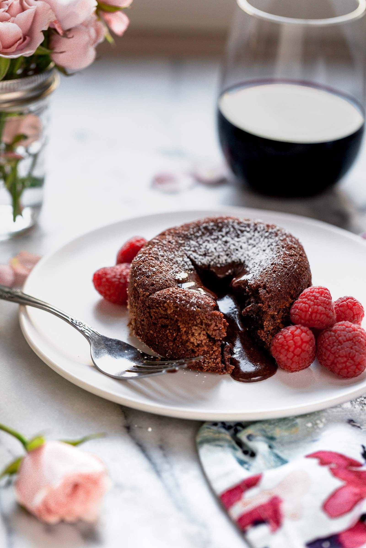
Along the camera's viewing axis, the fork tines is 396 millimeters out.
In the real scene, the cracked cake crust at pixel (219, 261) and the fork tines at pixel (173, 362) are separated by 66 millimeters, point to point.
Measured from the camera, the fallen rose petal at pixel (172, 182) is 569 millimeters away.
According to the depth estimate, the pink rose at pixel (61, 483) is 332 millimeters from the camera.
